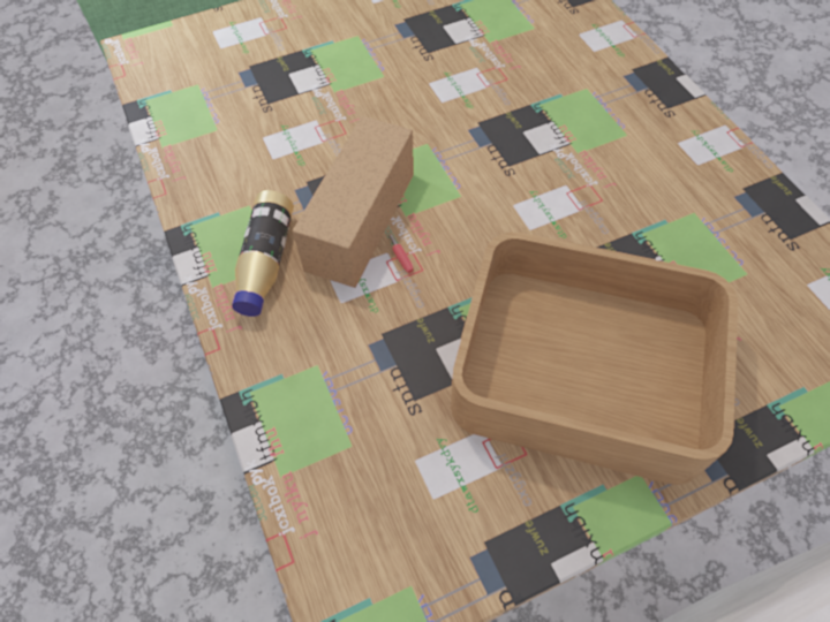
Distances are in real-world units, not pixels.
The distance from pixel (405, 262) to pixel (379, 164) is 0.106 m.
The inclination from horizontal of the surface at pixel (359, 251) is 90°.
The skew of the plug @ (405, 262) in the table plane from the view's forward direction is 24°.
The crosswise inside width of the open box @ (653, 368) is 0.174 m.
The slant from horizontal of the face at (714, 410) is 90°.
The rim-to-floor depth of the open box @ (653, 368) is 0.062 m.
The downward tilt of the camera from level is 59°.
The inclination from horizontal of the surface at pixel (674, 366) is 0°.
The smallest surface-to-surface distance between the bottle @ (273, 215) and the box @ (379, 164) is 0.022 m.
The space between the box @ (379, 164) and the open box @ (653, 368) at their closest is 0.124 m.
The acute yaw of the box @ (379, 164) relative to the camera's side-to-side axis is 69°.
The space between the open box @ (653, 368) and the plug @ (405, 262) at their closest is 0.074 m.
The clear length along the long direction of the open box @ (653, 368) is 0.220 m.
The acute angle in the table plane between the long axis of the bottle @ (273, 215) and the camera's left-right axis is 84°.
